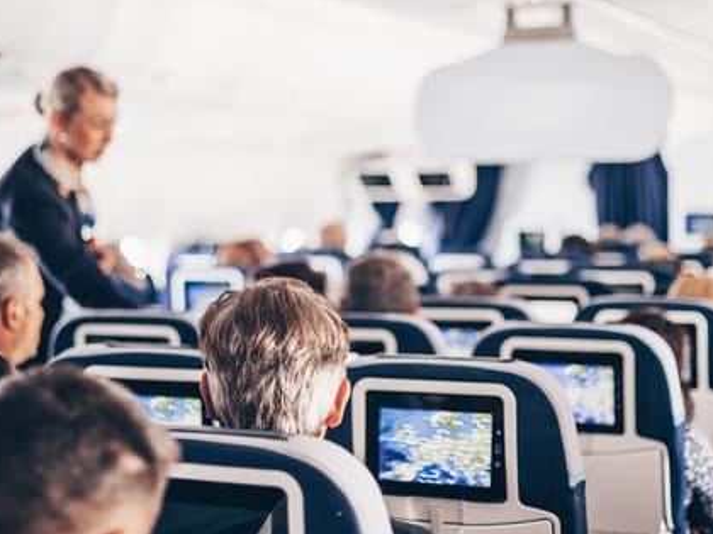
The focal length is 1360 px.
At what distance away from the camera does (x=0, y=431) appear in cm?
124

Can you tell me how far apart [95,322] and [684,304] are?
191cm

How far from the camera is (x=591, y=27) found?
9593mm

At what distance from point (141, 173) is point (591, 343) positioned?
28.9 feet

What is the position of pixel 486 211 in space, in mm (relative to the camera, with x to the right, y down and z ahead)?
(1800, -776, 18806)

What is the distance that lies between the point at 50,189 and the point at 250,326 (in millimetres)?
2503

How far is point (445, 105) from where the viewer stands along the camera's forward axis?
5853mm

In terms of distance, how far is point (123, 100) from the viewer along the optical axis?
8.64 metres

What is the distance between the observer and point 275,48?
8851mm

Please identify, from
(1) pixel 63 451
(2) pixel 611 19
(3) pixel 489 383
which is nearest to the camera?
(1) pixel 63 451

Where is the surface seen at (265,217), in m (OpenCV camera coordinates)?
(-1.00, -0.54, 14.92)

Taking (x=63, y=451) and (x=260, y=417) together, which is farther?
(x=260, y=417)

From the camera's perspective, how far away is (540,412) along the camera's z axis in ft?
9.14

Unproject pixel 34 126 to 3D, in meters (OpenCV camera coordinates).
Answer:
(-2.21, -0.97, 9.33)

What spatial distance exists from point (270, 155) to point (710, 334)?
1039 centimetres

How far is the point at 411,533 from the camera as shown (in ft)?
6.77

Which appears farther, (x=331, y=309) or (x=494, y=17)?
(x=494, y=17)

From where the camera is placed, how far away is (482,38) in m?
10.7

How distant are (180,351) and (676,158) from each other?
15387 mm

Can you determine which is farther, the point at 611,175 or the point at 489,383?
the point at 611,175

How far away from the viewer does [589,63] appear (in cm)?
565

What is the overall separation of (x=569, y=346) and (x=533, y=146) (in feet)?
7.39

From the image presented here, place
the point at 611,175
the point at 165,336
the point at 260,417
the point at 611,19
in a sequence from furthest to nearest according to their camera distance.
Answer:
the point at 611,175 > the point at 611,19 > the point at 165,336 > the point at 260,417
